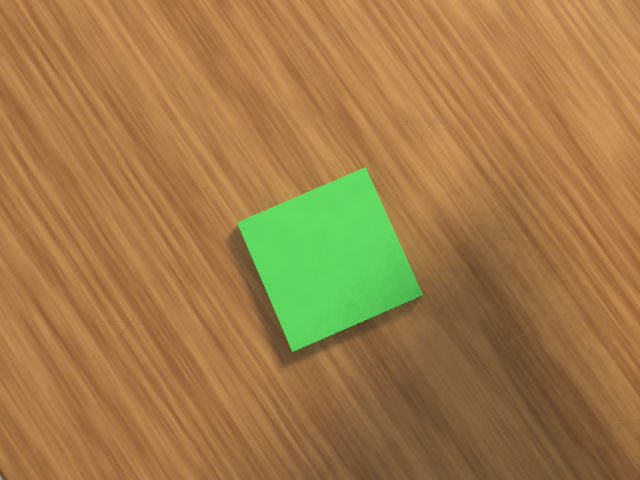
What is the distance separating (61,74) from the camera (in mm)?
484

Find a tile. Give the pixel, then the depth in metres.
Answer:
[329, 259], 0.465 metres

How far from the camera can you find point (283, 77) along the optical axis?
48.2 centimetres

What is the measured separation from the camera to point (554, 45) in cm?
48.1

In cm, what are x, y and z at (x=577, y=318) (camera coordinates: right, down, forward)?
(11.2, 3.4, 46.4)

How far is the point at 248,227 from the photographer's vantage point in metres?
0.468

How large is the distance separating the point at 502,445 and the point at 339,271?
0.336 feet

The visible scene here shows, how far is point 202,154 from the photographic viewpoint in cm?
47.8

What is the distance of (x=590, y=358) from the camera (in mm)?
462

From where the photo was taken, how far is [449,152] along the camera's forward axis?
47.5 centimetres

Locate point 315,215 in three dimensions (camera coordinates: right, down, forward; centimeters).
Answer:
(-0.2, -1.1, 46.8)

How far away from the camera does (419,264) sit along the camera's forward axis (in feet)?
1.538

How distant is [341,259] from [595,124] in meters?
0.129

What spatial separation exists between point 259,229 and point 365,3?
0.115 metres

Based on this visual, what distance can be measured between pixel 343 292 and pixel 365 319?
0.049 ft
